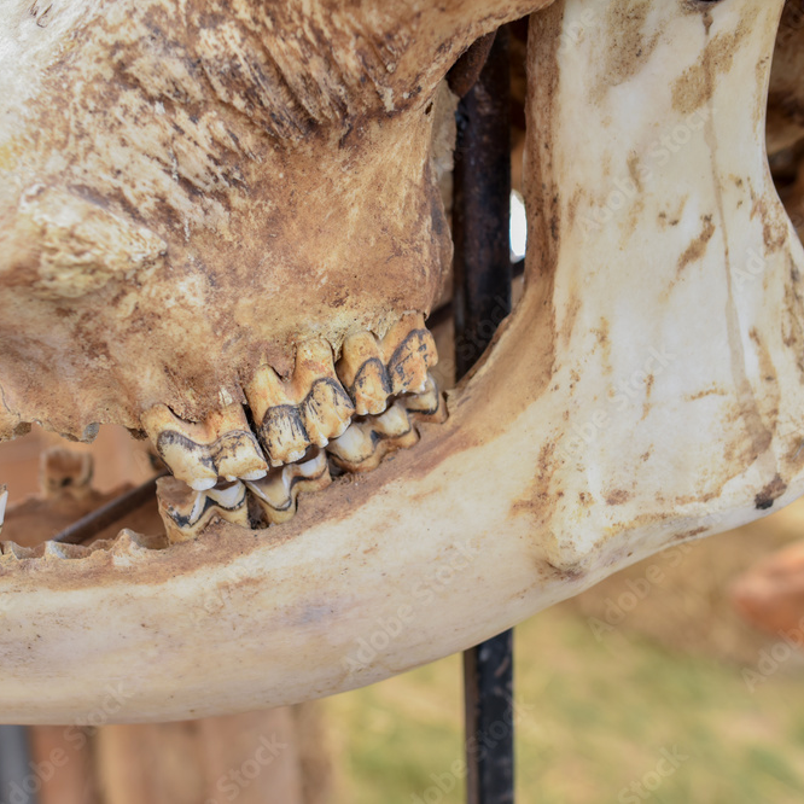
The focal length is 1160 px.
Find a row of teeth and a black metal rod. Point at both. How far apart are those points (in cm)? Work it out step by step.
Row of teeth: pixel (249, 455), depth ≈ 32.8 cm
Black metal rod: pixel (106, 513), depth ≈ 40.2 cm
Offset in the image plane ≈ 5.8 cm
Depth offset = 40.2 − 32.8 = 7.4 cm
Total distance = √(offset in the image plane² + depth offset²) = √(5.8² + 7.4²) = 9.4 cm
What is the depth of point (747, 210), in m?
0.347
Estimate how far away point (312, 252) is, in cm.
33.0
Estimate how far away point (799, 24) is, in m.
0.386
